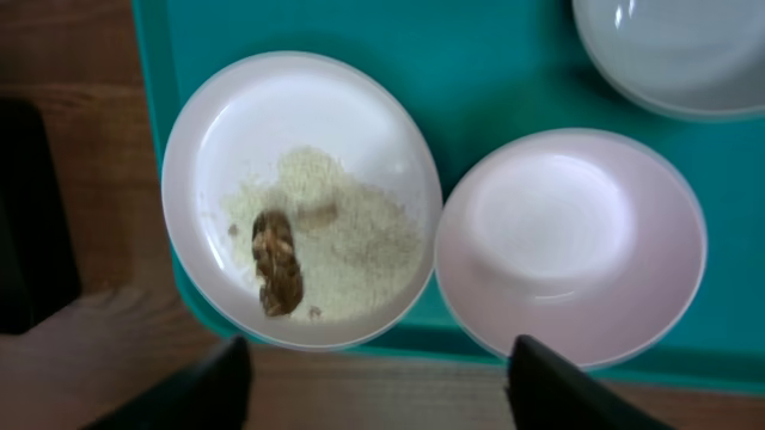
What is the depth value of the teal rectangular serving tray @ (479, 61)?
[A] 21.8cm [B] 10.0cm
A
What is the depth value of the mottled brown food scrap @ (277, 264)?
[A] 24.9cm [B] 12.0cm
A
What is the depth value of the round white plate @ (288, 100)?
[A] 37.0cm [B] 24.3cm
B
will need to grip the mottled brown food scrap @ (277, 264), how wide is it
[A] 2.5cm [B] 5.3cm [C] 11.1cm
A
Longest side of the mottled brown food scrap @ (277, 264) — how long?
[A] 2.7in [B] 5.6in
A
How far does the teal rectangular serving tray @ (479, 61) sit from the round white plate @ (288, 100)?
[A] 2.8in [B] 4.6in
B
